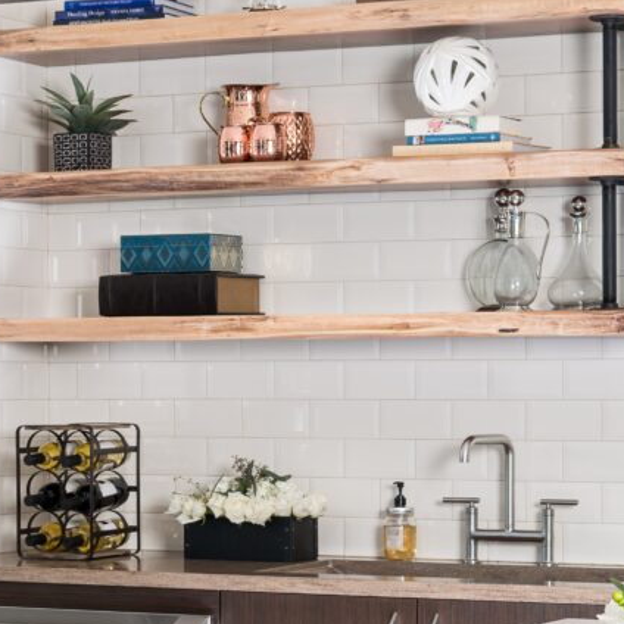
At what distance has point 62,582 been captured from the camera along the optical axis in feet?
15.1

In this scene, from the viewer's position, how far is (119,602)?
15.0ft

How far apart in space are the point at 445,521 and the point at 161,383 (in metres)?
0.97

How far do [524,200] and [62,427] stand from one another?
4.69 feet

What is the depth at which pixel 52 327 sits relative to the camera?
494 cm

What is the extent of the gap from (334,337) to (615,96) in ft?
3.19

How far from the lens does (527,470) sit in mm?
4770

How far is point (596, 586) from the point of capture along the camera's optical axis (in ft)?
13.9

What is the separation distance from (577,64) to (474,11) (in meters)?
0.39

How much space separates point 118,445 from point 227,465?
33 cm

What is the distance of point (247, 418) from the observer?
5.10 meters

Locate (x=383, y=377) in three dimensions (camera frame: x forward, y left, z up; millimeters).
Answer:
(4948, -203, -186)

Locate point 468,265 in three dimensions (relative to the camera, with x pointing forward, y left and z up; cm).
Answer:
(482, -43, 13)

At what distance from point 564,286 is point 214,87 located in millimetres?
1237

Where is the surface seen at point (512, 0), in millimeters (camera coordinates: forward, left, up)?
(4514, -516, 798)

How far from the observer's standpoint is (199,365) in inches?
203

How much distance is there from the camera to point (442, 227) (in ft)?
16.0

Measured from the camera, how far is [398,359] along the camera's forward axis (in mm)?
4934
